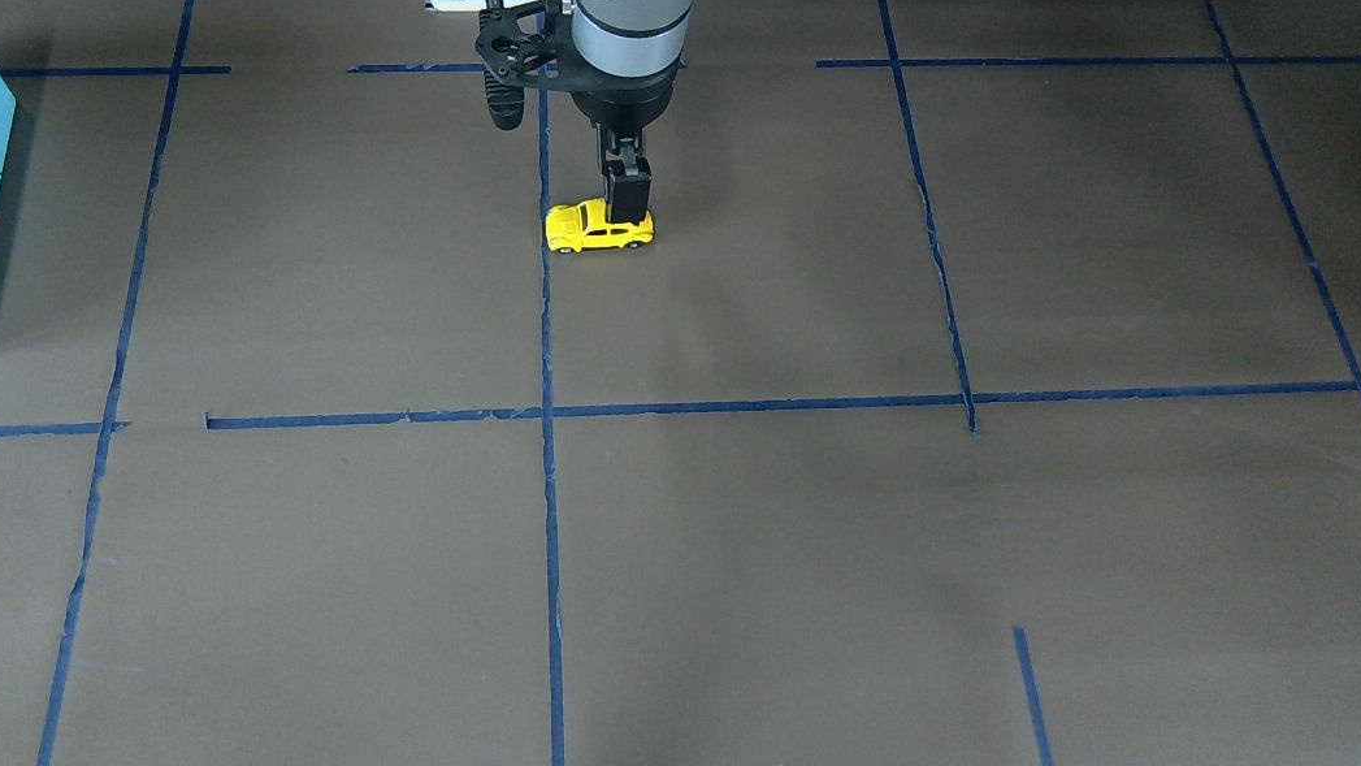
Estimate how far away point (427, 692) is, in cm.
73.1
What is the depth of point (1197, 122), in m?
1.01
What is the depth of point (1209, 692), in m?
0.76
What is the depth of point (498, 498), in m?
0.80
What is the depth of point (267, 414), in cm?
81.9
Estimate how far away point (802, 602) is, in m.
0.78
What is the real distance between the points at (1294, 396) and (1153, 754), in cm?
38.4
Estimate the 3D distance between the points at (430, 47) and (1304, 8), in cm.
104.7
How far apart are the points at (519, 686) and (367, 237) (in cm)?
44.8
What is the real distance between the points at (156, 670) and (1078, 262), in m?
0.94
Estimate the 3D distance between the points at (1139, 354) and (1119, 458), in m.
0.11
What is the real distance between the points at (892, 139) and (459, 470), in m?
0.58
